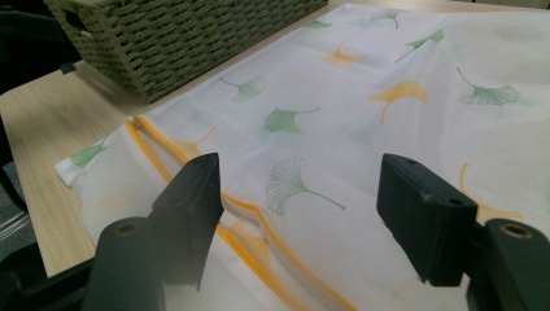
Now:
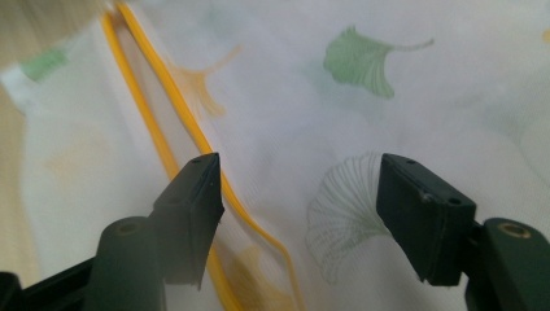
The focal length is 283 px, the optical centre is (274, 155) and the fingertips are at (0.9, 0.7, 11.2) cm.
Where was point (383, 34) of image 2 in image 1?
[295, 106]
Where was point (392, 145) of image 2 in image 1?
[306, 154]
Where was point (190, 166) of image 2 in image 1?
[188, 167]
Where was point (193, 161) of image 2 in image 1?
[192, 162]
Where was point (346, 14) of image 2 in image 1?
[272, 104]
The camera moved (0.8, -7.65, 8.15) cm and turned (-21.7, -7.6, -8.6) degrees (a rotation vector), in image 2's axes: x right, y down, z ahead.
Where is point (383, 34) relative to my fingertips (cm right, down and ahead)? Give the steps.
Match in image 1: (295, 106)
Lens distortion: small
Corrected for the turn = (295, 106) rotated by (21.7, 7.6, 8.6) degrees = (358, -13)
Parallax in y = -13 - 34 = -47 px
Pixels from centre = -13 - 155 = -168 px
Depth = (focal length * move down - pixels from centre * move ahead) / parallax = (283 * (-7.65) - (-168) * 8.15) / (-47) = (-2164.95 - (-1369.2)) / (-47) = -795.75 / (-47) = 16.9 cm
Right of the camera = (x - centre x) * depth / focal length = (383 - 274) * 16.9 / 283 = 6.5 cm
Down from the camera = (y - centre y) * depth / focal length = (34 - 155) * 16.9 / 283 = -7.2 cm
From the fingertips = (right, down, depth) - fingertips = (6.5, -7.2, 16.9) - (0.9, 0.7, 11.2) = (5.6, -7.9, 5.7) cm
Is that point where the fingertips would close? no
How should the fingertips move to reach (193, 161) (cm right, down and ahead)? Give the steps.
Match in image 1: (192, 162)
Lens distortion: small
Corrected for the turn = (192, 162) rotated by (21.7, 7.6, 8.6) degrees = (236, 42)
Parallax in y = 42 - 161 = -119 px
Pixels from centre = 42 - 155 = -113 px
Depth = (focal length * move down - pixels from centre * move ahead) / parallax = (283 * (-7.65) - (-113) * 8.15) / (-119) = (-2164.95 - (-920.95)) / (-119) = -1244 / (-119) = 10.5 cm
Right of the camera = (x - centre x) * depth / focal length = (193 - 274) * 10.5 / 283 = -3.0 cm
Down from the camera = (y - centre y) * depth / focal length = (161 - 155) * 10.5 / 283 = 0.2 cm
From the fingertips = (right, down, depth) - fingertips = (-3.0, 0.2, 10.5) - (0.9, 0.7, 11.2) = (-3.9, -0.5, -0.7) cm
Is that point where the fingertips would close? maybe
